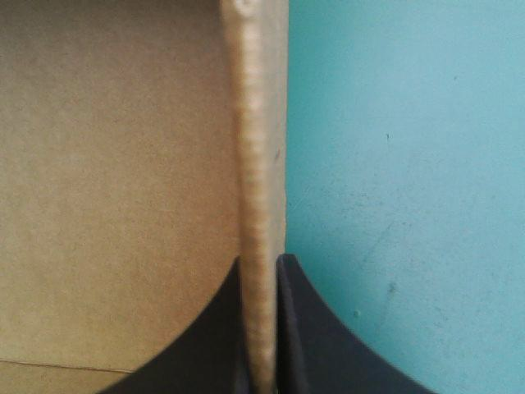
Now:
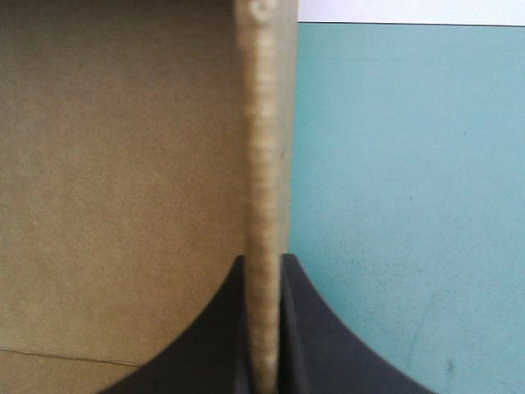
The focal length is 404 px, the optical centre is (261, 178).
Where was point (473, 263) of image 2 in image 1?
[425, 200]
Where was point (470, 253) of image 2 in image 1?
[424, 190]
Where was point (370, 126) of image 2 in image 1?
[355, 64]
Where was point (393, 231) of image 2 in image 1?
[357, 164]
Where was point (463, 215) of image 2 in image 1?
[425, 155]
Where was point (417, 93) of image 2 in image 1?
[407, 34]
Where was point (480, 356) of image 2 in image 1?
[413, 281]
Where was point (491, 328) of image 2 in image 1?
[429, 259]
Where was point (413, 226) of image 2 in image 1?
[377, 161]
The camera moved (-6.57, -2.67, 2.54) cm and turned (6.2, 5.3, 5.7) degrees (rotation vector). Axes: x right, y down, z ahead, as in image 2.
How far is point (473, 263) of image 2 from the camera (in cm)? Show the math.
Match in image 1: (425, 200)
Lens distortion: small
Without the rotation = (425, 200) rotated by (-6.2, -5.3, -5.7) degrees = (388, 228)
Disparity in x = 388 − 473 = -85 px
Pixels from centre = 388 − 261 = 127 px
Depth = (focal length × move right − pixels from centre × move ahead) ÷ disparity = (404 × (-6.57) − 127 × 2.54) ÷ (-85) = (-2654.28 − 322.58) ÷ (-85) = -2976.86 ÷ (-85) = 35.0 cm
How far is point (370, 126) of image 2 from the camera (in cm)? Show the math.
Match in image 1: (355, 64)
Lens distortion: small
Without the rotation = (355, 64) rotated by (-6.2, -5.3, -5.7) degrees = (305, 105)
Disparity in x = 305 − 370 = -65 px
Pixels from centre = 305 − 261 = 44 px
Depth = (focal length × move right − pixels from centre × move ahead) ÷ disparity = (404 × (-6.57) − 44 × 2.54) ÷ (-65) = (-2654.28 − 111.76) ÷ (-65) = -2766.04 ÷ (-65) = 42.6 cm
